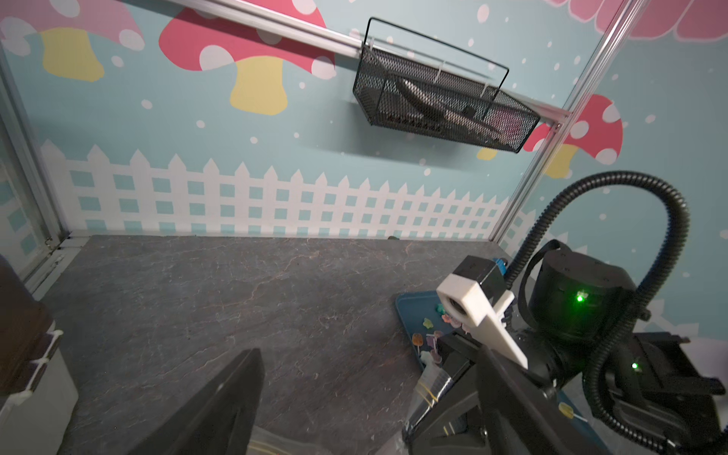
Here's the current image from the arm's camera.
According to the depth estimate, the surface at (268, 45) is 47 cm from the camera.
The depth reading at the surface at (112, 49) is 41 cm.
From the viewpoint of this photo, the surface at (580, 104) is 73 cm away.
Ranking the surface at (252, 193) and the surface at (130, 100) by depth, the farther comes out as the surface at (252, 193).
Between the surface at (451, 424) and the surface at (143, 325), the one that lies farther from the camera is the surface at (143, 325).
